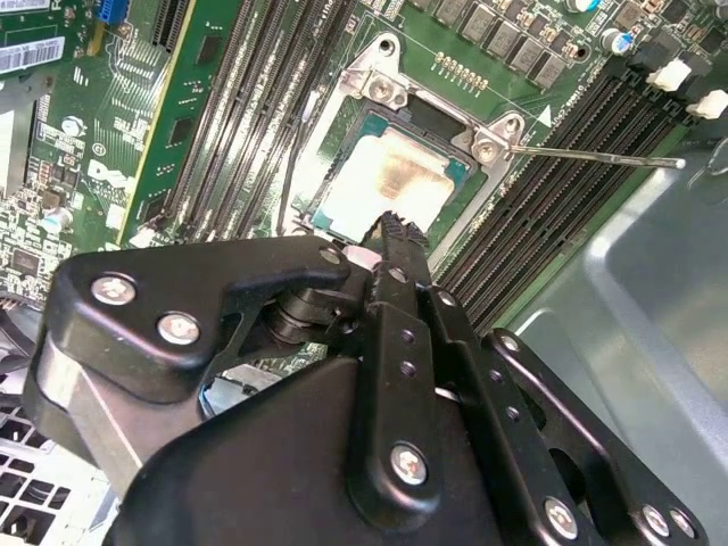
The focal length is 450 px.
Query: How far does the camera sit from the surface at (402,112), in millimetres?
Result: 166 millimetres
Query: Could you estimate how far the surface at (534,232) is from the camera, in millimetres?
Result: 197 millimetres
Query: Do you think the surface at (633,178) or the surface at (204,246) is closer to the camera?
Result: the surface at (204,246)
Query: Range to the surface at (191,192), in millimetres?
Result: 186 millimetres
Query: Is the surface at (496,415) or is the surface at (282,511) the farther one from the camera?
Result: the surface at (496,415)
